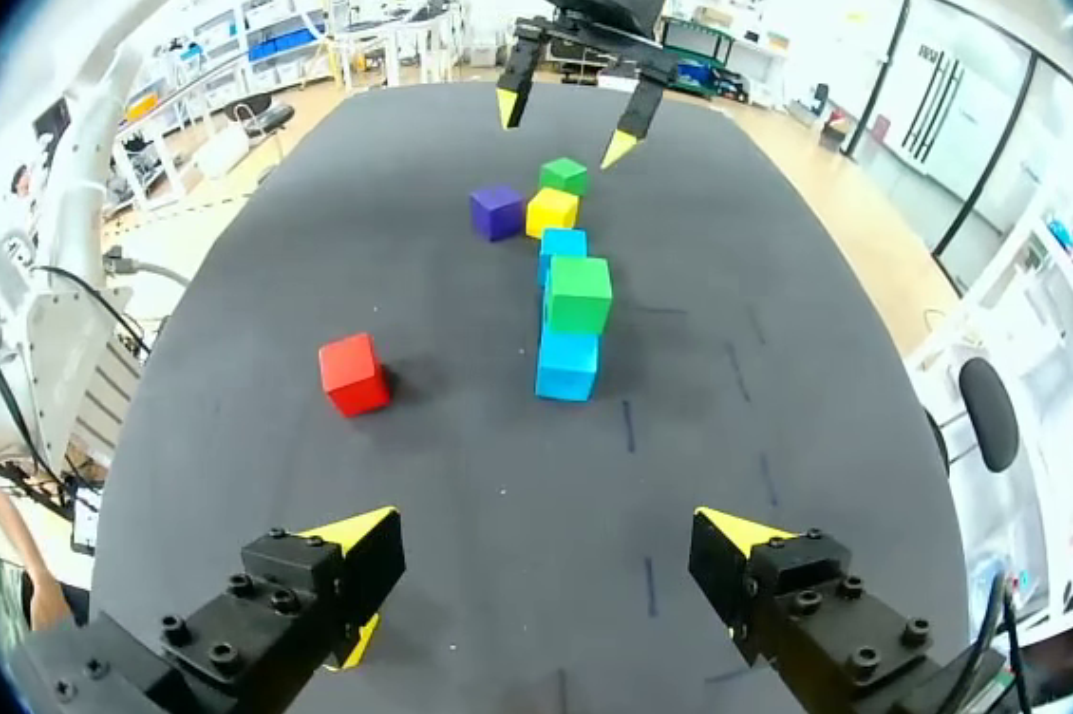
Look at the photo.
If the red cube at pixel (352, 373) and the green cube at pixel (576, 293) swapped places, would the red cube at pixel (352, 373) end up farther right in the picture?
yes

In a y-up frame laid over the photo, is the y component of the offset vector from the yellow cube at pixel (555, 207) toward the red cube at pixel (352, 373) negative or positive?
negative

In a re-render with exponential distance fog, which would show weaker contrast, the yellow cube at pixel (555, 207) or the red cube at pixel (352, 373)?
the yellow cube

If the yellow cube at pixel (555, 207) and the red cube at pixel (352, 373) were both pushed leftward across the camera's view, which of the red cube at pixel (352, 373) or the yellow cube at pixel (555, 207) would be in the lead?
the red cube

